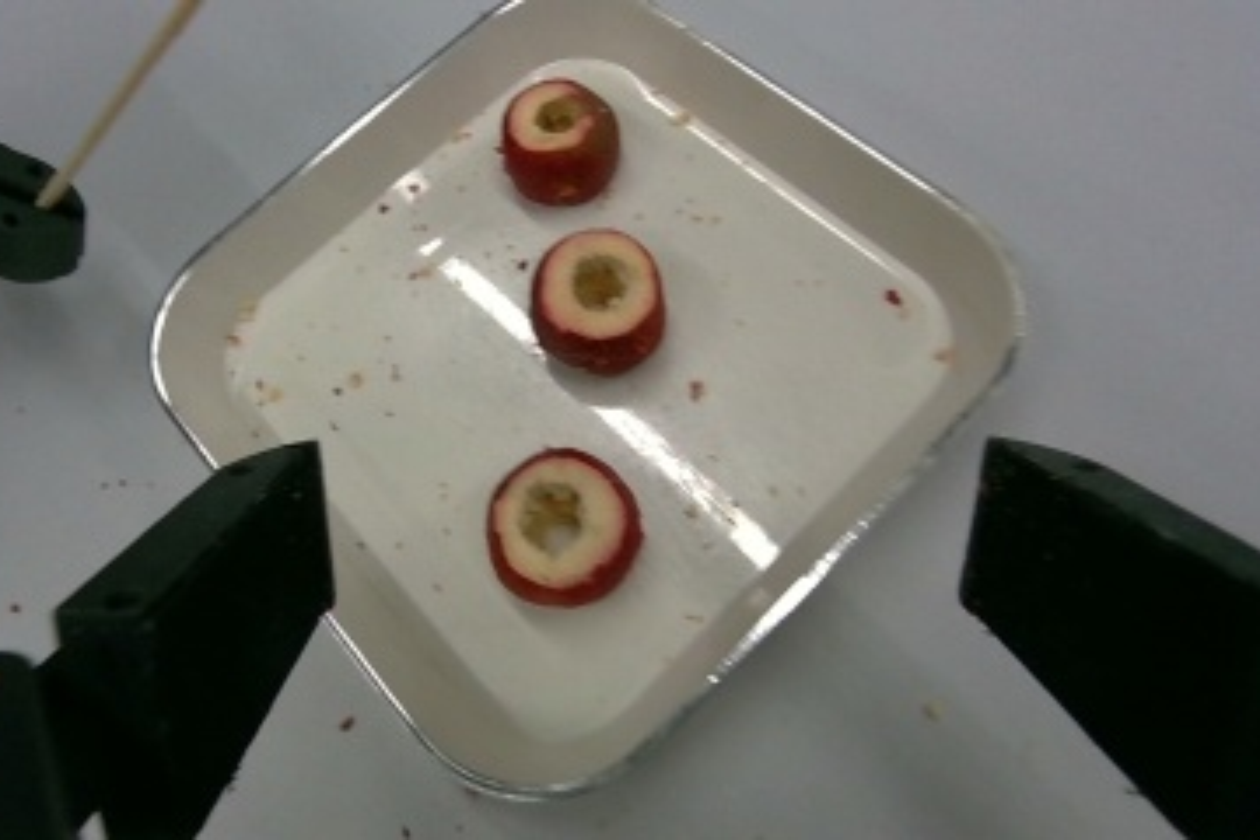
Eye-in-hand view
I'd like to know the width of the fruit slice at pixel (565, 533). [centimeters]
About 2.8 cm

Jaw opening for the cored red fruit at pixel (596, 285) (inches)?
About 1.1 in

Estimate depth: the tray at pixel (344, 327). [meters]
About 0.187 m

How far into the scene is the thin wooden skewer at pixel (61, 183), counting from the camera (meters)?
About 0.157 m

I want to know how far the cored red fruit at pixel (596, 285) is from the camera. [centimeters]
About 16.4 cm

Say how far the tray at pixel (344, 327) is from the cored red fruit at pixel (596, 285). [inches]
About 2.6 in

